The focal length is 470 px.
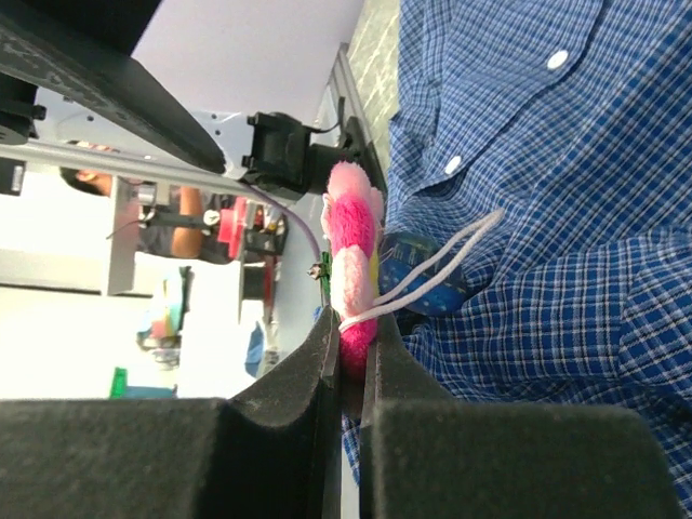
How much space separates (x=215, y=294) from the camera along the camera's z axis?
10.324 ft

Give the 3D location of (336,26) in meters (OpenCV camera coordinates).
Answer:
(-0.013, -0.371, 0.744)

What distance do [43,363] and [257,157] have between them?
329.6 cm

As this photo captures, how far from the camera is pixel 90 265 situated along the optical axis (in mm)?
3453

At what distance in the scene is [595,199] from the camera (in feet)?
0.656

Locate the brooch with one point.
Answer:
[354, 233]

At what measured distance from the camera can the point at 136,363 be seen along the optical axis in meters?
3.276

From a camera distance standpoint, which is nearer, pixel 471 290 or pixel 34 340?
pixel 471 290

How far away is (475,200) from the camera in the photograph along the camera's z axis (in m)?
0.269

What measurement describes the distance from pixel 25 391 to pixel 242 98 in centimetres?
304.4

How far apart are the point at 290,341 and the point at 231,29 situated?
528mm

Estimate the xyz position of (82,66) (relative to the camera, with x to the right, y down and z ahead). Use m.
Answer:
(-0.068, -0.050, 0.125)

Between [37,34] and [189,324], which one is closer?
[37,34]

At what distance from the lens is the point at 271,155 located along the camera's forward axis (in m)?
0.532

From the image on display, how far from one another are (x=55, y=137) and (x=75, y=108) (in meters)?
0.044

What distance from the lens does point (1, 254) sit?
3.269 meters

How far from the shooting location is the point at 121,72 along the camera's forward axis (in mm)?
140

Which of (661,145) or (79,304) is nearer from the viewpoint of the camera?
(661,145)
